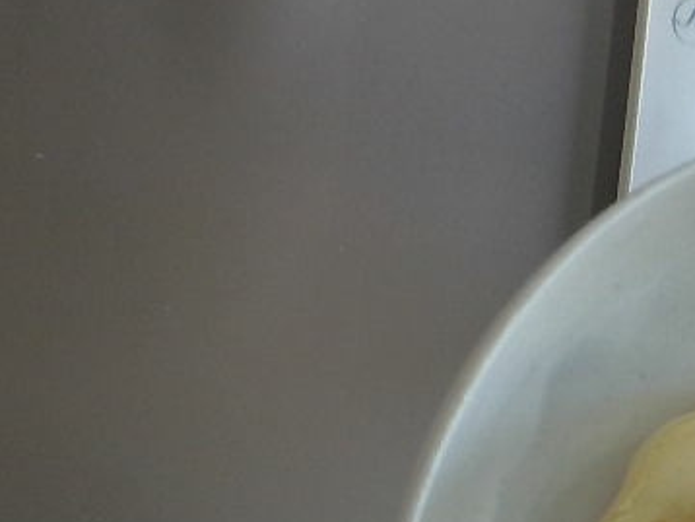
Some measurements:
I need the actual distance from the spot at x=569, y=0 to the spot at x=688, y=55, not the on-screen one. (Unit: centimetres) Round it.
8 cm
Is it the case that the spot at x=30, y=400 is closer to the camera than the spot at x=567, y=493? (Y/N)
N
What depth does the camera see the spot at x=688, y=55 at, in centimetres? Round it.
48 cm
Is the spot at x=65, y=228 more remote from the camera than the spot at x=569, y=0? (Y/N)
N
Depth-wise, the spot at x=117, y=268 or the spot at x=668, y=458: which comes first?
the spot at x=668, y=458
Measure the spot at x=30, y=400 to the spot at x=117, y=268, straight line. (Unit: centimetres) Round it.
6 cm
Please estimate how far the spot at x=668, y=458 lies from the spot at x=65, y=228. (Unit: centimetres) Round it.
23 cm
